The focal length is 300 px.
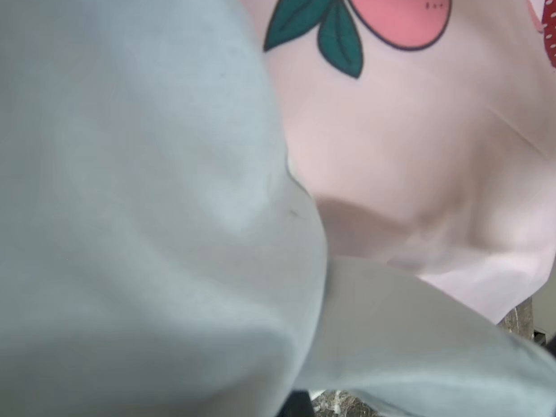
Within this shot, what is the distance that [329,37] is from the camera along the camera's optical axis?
10.5 cm

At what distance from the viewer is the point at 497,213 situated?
0.487 ft

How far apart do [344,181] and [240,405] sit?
0.075 metres

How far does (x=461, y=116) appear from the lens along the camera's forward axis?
0.135 metres

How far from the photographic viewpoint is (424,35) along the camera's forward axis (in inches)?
4.77

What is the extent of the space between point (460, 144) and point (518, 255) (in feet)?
0.236

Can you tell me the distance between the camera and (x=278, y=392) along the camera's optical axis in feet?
0.235

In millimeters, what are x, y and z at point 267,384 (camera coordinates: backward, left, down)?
(-71, 2, 39)

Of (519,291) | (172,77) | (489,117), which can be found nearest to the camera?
(172,77)

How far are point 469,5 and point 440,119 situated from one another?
51 millimetres

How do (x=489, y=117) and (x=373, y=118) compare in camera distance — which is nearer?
(x=373, y=118)

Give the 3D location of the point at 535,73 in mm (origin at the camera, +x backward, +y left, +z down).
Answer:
(-163, -141, -69)

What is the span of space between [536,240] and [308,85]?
15.5 centimetres

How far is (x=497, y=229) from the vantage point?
15.0 cm

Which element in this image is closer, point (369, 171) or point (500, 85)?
point (369, 171)

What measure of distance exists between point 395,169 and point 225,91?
0.259ft

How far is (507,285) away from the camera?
0.540 feet

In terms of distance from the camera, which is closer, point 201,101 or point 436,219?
point 201,101

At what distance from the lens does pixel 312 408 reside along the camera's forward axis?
0.075 m

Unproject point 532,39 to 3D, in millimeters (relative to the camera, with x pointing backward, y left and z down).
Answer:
(-167, -142, -88)

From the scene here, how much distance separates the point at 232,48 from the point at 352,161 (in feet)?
0.199

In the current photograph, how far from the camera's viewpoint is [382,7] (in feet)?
0.365

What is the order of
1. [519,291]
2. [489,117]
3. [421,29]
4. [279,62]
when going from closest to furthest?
[279,62]
[421,29]
[489,117]
[519,291]
